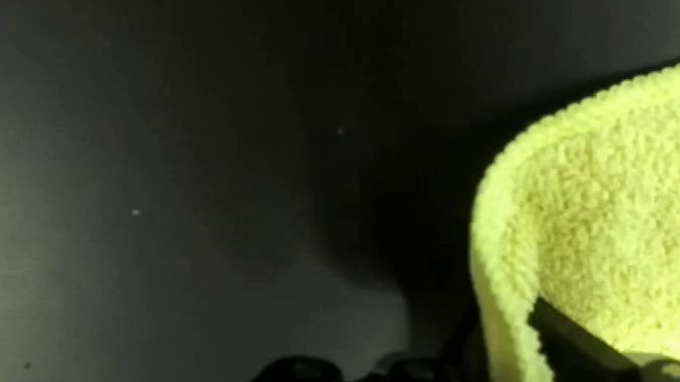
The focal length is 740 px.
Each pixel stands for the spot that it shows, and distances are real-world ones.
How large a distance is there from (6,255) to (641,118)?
0.446 ft

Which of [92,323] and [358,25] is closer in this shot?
[358,25]

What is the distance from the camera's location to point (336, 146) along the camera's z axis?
154 millimetres

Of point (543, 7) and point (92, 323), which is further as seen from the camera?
point (92, 323)

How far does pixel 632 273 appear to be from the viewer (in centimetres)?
15.5

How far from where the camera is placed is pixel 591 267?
0.154 meters

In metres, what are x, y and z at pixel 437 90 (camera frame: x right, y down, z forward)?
(0.020, -0.020, 0.150)

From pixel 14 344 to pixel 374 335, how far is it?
0.082 meters

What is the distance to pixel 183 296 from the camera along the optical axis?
16.6 centimetres

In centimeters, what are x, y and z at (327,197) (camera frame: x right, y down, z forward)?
(-0.3, 0.2, 15.8)

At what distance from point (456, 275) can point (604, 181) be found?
0.126 feet

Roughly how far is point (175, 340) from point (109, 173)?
0.042 metres

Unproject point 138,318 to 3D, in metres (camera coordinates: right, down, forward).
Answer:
(-0.046, 0.029, 0.168)

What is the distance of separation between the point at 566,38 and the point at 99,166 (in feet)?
0.321

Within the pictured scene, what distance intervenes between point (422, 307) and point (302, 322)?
28 millimetres

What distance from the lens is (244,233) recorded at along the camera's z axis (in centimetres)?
16.1

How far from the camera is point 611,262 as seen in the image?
15.4 centimetres

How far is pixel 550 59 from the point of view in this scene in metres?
0.148

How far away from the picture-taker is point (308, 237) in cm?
16.1

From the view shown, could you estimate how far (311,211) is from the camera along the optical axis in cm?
15.9

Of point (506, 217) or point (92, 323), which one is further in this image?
point (92, 323)
